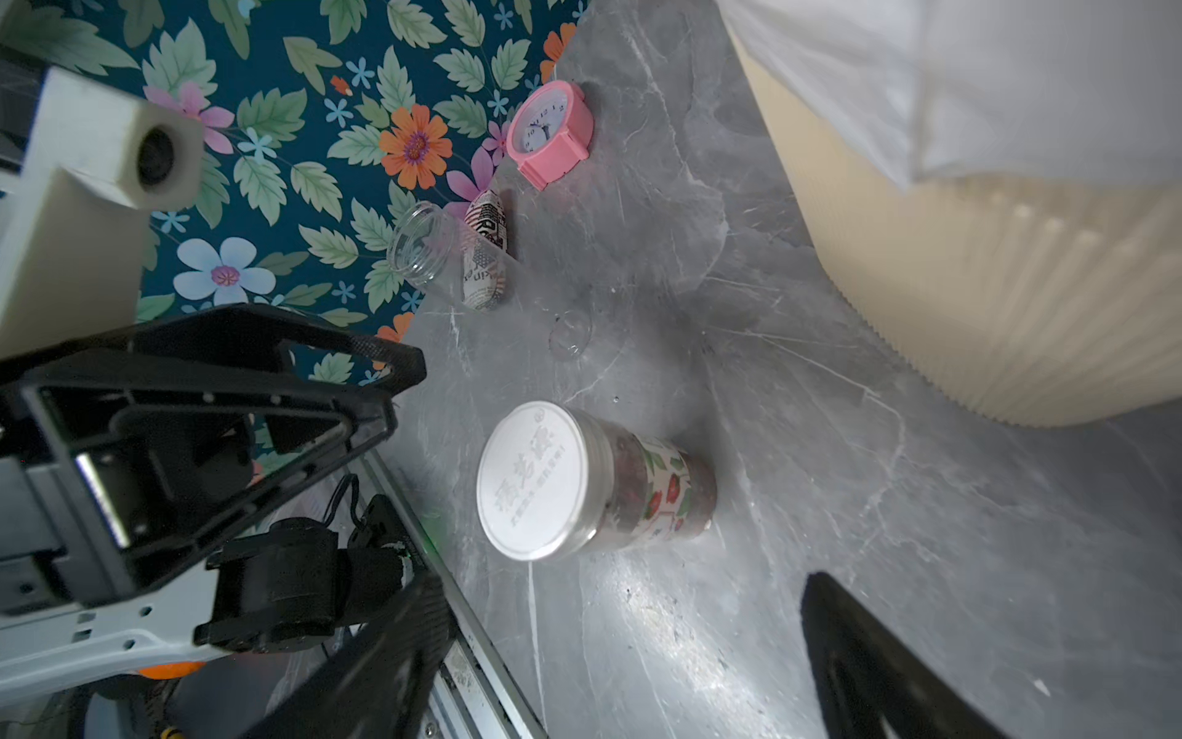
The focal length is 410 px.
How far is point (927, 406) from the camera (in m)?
0.249
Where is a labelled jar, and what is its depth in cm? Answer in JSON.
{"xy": [580, 483], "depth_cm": 16.8}
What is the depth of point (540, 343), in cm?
43.7
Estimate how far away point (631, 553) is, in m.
0.319
